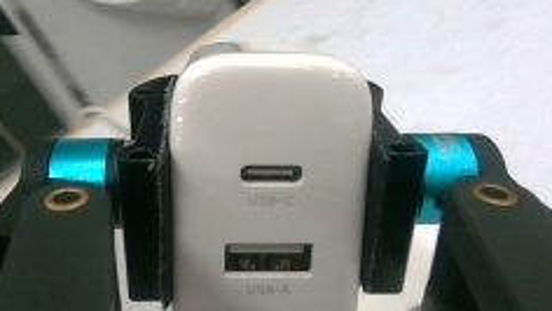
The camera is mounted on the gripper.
Query: distance the white USB charger located at (270,204) and the surface at (169,118)
Answer in metres. Number only.
Result: 0.024
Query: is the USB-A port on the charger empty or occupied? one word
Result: Empty
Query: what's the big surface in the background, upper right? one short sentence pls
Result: It looks like a white tabletop.
Query: In this image, which is closer: the surface at (169,118) or the surface at (522,118)?
Result: surface at (169,118)
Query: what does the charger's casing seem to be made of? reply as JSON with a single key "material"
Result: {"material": "plastic"}
Query: distance camera the surface at (160,3)
Answer in metres. Number only.
Result: 2.107
Query: farther from camera: the surface at (391,5) or the white USB charger located at (270,204)?
Result: surface at (391,5)
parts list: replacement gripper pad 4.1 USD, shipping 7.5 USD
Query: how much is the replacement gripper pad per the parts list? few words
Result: 4.1 USD
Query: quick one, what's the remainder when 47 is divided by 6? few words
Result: 5
